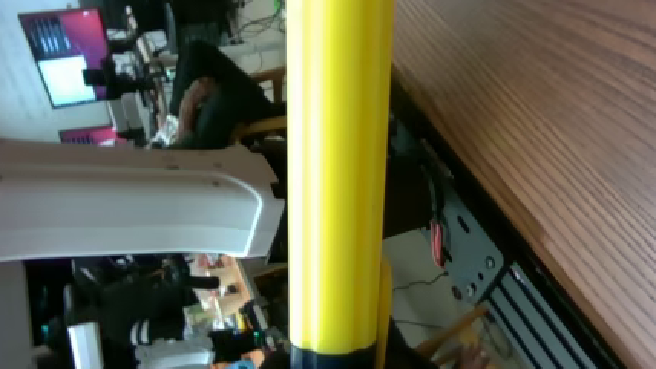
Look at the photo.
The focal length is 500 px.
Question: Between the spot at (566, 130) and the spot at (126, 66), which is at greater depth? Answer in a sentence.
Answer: The spot at (126, 66) sits farther back.

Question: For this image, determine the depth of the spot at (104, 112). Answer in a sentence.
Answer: The camera is 3464 mm from the spot at (104, 112).

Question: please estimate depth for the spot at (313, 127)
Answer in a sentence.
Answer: The spot at (313, 127) sits about 64 mm away.

